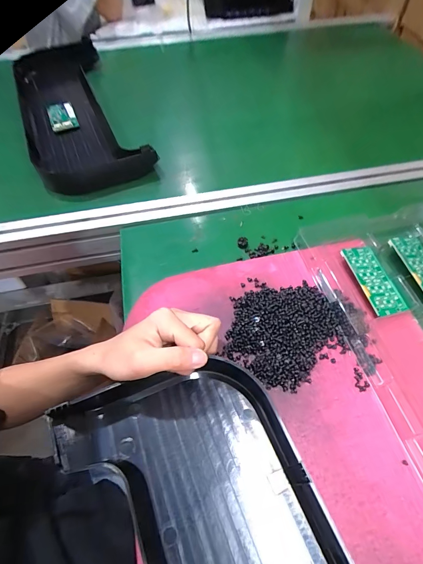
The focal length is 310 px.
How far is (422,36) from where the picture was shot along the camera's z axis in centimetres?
100.5

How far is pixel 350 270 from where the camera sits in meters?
0.397

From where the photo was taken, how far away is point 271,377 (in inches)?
12.81

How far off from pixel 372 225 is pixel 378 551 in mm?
347

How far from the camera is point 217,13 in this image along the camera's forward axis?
0.860 meters

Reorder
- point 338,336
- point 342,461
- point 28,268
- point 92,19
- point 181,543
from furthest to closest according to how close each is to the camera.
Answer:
1. point 92,19
2. point 28,268
3. point 338,336
4. point 342,461
5. point 181,543

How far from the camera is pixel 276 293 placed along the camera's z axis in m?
0.377

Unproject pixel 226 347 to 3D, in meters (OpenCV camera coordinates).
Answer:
(0.016, 0.071, 0.345)

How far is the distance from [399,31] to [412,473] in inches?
53.35

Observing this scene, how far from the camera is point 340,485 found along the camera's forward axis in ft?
0.907

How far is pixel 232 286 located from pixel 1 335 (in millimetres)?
1130

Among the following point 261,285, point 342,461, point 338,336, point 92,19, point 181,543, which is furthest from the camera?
point 92,19

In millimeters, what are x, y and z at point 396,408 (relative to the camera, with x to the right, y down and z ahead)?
(180, 122, 305)

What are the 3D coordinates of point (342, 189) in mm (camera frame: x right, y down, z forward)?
(212, -149, 507)

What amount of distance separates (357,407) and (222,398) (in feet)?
0.440

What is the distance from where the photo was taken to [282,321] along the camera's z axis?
0.353 meters

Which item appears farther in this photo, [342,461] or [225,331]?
[225,331]

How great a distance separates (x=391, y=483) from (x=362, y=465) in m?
0.025

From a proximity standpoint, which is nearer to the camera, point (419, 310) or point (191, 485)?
point (191, 485)

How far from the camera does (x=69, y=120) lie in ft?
2.024

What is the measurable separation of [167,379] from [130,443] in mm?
66

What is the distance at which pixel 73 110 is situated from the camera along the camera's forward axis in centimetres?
65.1
